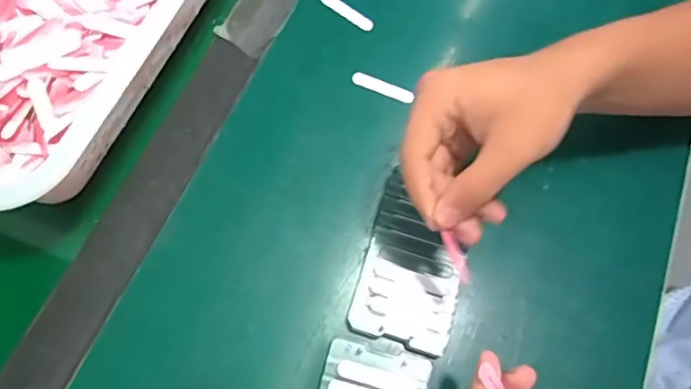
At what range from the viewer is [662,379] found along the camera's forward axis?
378 mm

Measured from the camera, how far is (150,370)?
34.5 cm

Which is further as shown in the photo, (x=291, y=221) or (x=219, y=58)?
(x=219, y=58)

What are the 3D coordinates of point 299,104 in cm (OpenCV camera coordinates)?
(-3.6, -7.1, 41.7)

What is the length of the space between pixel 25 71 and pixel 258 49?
171mm

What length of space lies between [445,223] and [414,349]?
98mm

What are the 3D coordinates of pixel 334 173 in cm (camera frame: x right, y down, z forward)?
(-0.8, -1.6, 40.1)

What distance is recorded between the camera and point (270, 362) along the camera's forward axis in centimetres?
34.9

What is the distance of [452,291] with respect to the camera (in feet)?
1.19

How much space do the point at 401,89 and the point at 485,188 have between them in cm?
15.7

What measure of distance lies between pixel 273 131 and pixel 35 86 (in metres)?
0.16

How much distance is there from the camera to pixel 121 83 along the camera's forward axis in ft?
1.21

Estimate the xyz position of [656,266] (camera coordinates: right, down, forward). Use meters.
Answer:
(0.228, 0.053, 0.390)

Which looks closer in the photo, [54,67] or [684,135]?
[54,67]

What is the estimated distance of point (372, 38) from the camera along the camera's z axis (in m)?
0.45

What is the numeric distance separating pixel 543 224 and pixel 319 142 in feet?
0.59

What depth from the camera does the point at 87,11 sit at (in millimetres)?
367

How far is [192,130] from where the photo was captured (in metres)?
0.41

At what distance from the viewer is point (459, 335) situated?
35.7 cm

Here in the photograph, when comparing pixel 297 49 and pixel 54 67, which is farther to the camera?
pixel 297 49

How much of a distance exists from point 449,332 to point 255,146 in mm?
192
